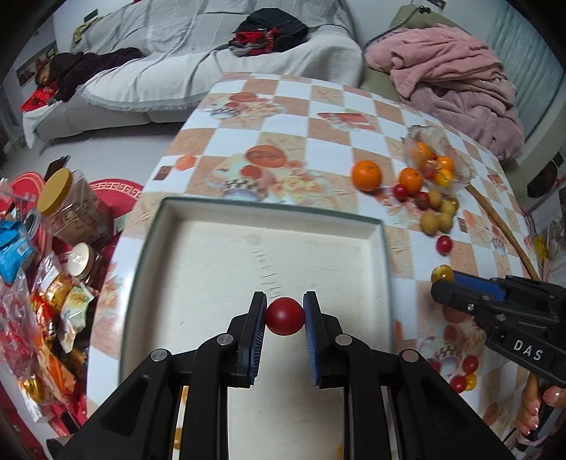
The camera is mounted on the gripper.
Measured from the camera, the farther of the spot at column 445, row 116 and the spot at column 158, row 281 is the spot at column 445, row 116.
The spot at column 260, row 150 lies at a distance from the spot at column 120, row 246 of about twenty-one centimetres.
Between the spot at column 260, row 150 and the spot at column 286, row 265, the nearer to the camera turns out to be the spot at column 286, row 265.
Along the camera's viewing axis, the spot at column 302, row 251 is twenty centimetres out.
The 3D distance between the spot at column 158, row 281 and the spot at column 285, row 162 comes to twenty centimetres.
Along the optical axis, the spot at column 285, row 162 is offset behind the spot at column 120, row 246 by seven centimetres.
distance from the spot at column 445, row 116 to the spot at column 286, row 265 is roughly seventy-three centimetres
